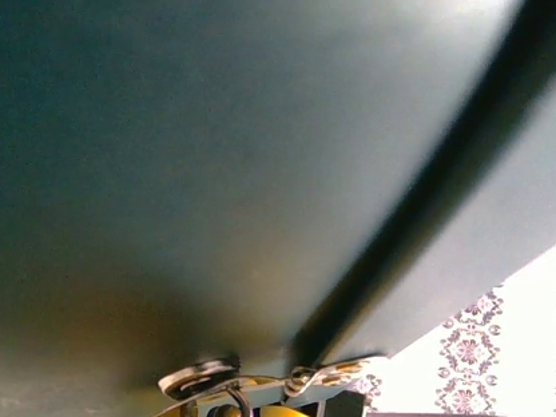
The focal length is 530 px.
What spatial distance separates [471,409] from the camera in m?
0.632

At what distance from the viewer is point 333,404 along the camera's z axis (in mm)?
223

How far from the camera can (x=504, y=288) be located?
2.210 feet

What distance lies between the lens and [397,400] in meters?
0.633

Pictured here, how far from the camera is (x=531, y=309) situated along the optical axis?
0.666 m

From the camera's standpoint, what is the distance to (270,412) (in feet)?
0.282

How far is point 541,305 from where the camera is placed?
668mm

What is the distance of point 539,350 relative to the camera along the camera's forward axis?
65.2 cm

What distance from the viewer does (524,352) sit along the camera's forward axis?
652 millimetres
